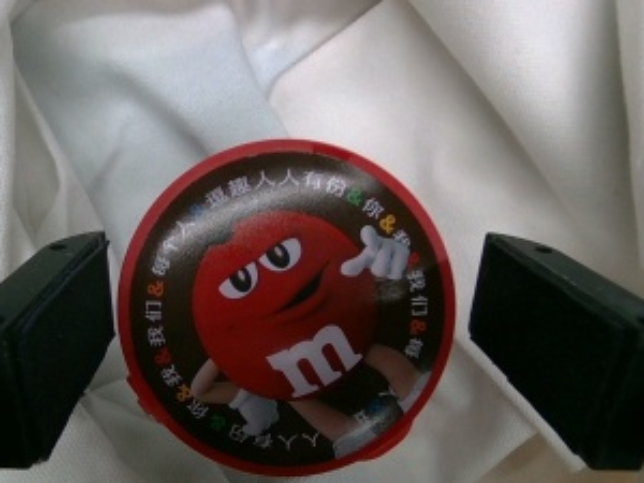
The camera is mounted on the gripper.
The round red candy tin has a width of 6.2 cm.
